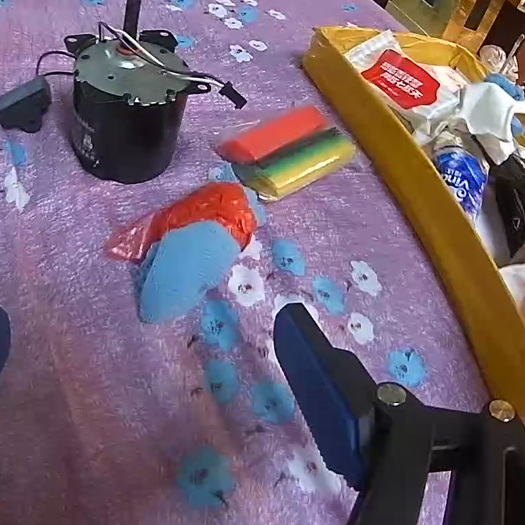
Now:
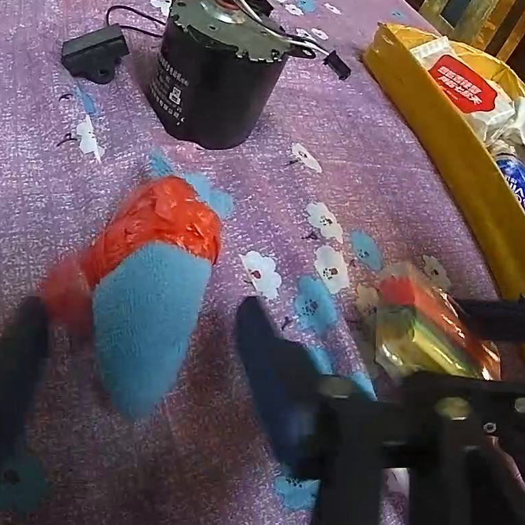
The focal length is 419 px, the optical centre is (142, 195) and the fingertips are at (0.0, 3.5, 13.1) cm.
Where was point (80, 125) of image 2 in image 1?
[6, 178]
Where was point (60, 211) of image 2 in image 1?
out of view
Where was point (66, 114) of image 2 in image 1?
out of view
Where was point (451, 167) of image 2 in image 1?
[389, 167]
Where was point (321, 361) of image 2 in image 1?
[226, 374]
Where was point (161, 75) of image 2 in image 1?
[75, 123]
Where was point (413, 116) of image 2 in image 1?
[351, 118]
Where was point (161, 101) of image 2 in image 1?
[78, 146]
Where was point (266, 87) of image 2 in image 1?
[175, 120]
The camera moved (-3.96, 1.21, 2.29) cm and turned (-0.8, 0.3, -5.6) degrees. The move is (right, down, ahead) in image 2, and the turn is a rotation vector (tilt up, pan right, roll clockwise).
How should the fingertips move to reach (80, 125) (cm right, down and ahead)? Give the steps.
In image 1: (6, 178)
Lens distortion: small
Without the rotation = (6, 178) rotated by (0.8, -0.3, 5.6) degrees = (6, 159)
Shift in x = 6 − 80 = -74 px
Pixels from centre = 6 − 142 = -136 px
Depth = (focal length × move right − pixels from centre × move ahead) / shift = (419 × (-3.96) − (-136) × 2.29) / (-74) = (-1659.24 − (-311.44)) / (-74) = -1347.8 / (-74) = 18.2 cm
Right of the camera = (x − centre x) × depth / focal length = (80 − 142) × 18.2 / 419 = -2.7 cm
Down from the camera = (y − centre y) × depth / focal length = (125 − 195) × 18.2 / 419 = -3.0 cm
From the fingertips = (right, down, depth) − fingertips = (-2.7, -3.0, 18.2) − (0.0, 3.5, 13.1) = (-2.7, -6.5, 5.1) cm
If I closed now, would that point be between the fingertips? no
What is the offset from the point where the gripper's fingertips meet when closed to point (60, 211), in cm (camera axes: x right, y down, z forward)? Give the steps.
In image 1: out of view, so can't triangulate
Estimated depth ≈ 15.7 cm
Right of the camera = (x − centre x) × depth / focal length = (60 − 142) × 15.7 / 419 = -3.1 cm
Down from the camera = (y − centre y) × depth / focal length = (211 − 195) × 15.7 / 419 = 0.6 cm
From the fingertips = (right, down, depth) − fingertips = (-3.1, 0.6, 15.7) − (0.0, 3.5, 13.1) = (-3.1, -2.9, 2.6) cm
If I closed now, would that point be between the fingertips? no
